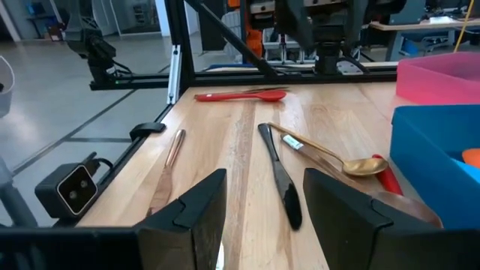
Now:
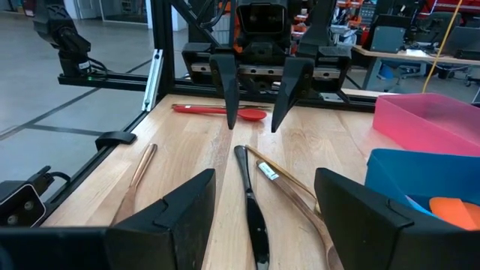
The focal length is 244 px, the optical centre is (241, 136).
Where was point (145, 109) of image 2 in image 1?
[170, 102]
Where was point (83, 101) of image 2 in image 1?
[112, 110]
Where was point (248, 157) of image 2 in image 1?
[272, 132]
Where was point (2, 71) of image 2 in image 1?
[39, 93]
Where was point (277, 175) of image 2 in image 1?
[301, 145]
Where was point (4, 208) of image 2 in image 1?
[65, 186]
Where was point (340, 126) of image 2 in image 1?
[362, 97]
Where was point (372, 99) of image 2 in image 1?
[393, 68]
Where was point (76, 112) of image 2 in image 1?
[106, 122]
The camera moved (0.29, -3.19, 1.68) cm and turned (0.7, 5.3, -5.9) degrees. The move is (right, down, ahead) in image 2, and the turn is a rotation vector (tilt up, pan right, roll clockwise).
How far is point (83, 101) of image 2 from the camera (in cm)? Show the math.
In image 1: (112, 110)
Lens distortion: small
Without the rotation = (112, 110) rotated by (-0.7, -5.3, 5.9) degrees = (85, 97)
Parallax in y = 97 - 101 = -4 px, too small to triangulate
Estimated depth ≈ 250.2 cm
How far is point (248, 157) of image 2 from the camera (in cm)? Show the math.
In image 1: (272, 132)
Lens distortion: small
Without the rotation = (272, 132) rotated by (-0.7, -5.3, 5.9) degrees = (249, 137)
Parallax in y = 137 - 157 = -20 px
Pixels from centre = 137 - 136 = 1 px
Depth = (focal length × move down - pixels from centre × move ahead) / parallax = (244 × (-3.19) - 1 × 1.68) / (-20) = (-778.36 - 1.68) / (-20) = -780.04 / (-20) = 39.0 cm
